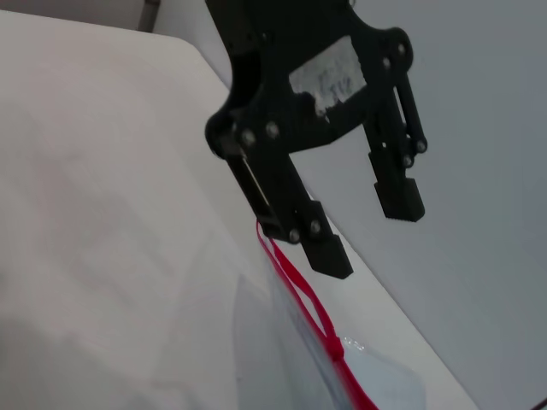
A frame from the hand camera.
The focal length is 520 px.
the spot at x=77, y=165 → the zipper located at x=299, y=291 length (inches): 9.2
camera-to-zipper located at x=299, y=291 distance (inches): 18.9
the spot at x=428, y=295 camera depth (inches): 20.3
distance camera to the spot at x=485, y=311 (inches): 18.5
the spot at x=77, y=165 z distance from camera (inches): 18.8
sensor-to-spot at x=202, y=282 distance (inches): 17.2
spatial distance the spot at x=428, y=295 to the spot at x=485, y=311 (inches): 2.3
